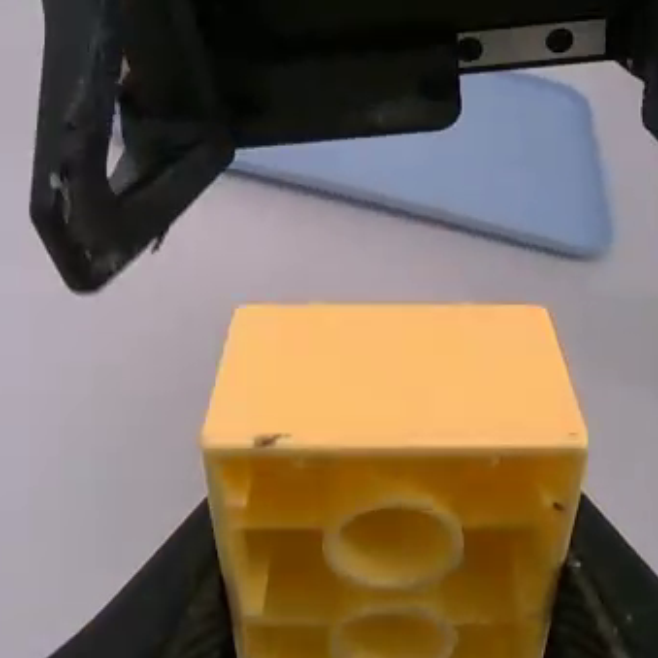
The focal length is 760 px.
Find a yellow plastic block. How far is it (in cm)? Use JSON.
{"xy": [394, 449], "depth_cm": 6.6}
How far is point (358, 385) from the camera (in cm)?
7.2
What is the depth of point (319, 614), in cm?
7.4
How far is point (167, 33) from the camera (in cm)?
13.7
